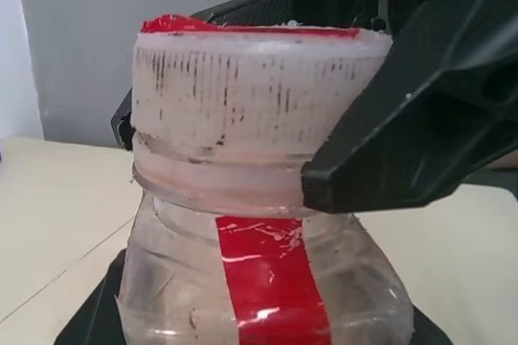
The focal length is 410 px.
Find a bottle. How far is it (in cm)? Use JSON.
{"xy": [266, 312], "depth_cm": 5.6}
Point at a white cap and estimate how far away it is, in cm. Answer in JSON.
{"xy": [234, 108], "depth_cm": 5.5}
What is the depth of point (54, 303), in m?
0.305
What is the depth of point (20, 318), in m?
0.289
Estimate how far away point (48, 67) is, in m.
0.764
